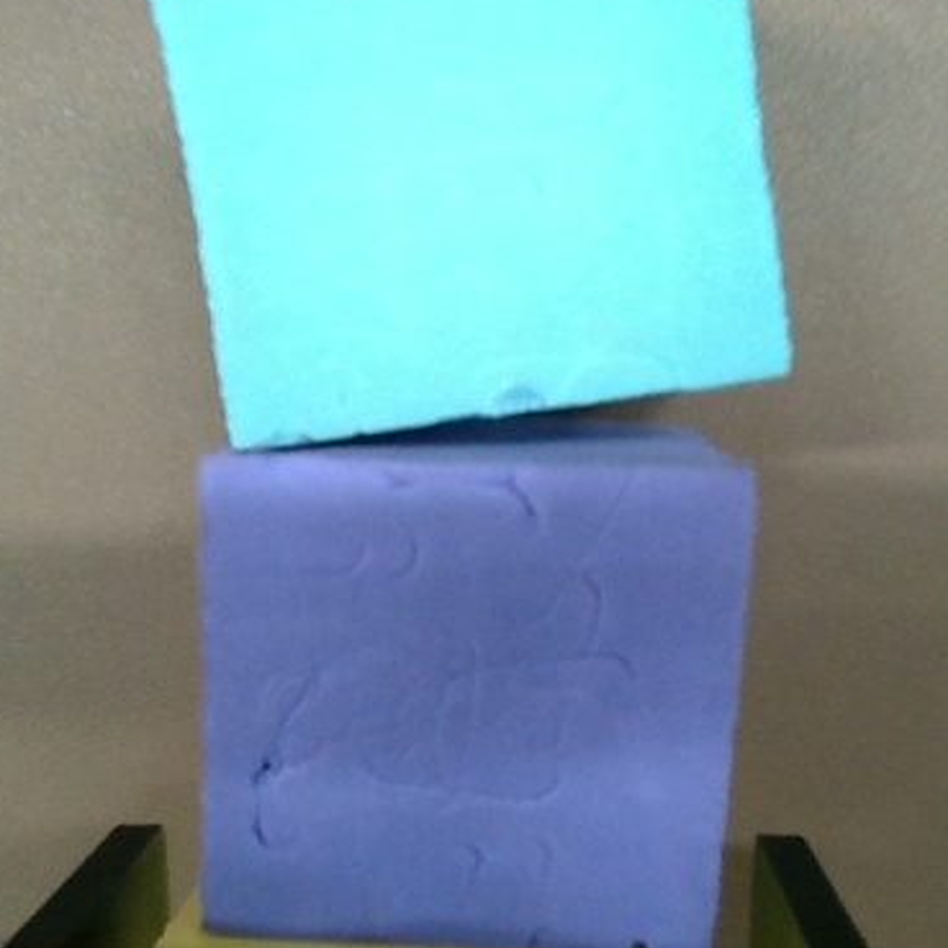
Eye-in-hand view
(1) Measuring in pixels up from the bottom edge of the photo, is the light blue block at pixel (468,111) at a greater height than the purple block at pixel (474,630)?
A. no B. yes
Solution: B. yes
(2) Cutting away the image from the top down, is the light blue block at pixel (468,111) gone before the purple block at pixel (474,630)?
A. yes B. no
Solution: A. yes
